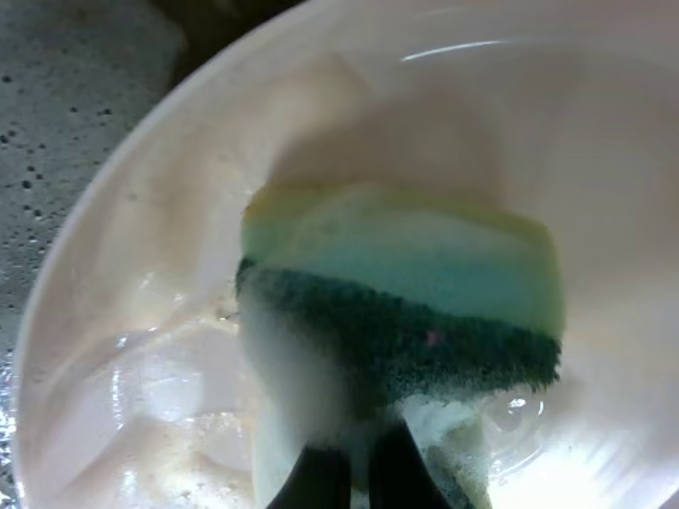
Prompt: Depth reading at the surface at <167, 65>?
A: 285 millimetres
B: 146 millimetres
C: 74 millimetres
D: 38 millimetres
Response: C

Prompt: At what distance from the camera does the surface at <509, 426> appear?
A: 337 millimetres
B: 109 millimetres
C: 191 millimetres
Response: B

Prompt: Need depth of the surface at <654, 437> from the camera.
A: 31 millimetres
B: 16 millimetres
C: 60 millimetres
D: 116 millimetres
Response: D

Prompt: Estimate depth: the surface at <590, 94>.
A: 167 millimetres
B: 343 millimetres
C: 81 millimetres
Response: C

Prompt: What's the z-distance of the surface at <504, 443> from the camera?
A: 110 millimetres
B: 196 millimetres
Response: A

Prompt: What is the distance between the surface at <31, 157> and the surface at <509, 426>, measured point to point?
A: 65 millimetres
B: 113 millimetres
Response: B

